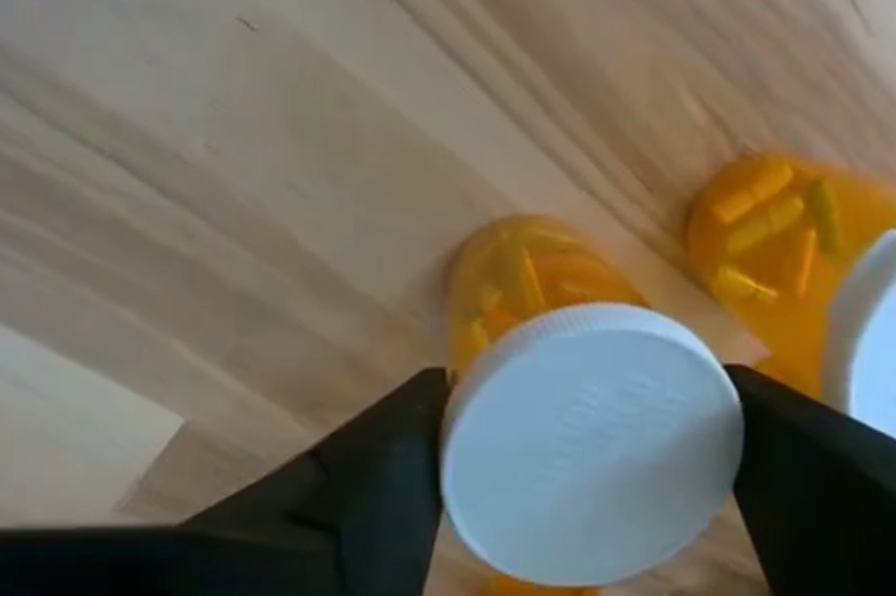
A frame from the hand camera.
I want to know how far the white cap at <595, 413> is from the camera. 0.083m
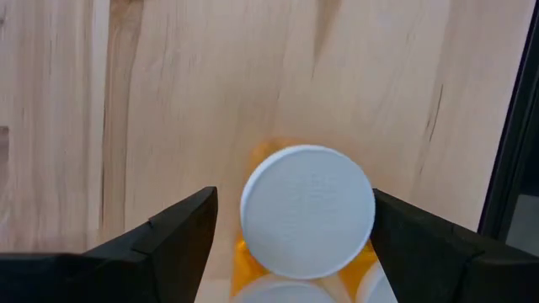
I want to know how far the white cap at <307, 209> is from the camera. 0.091m
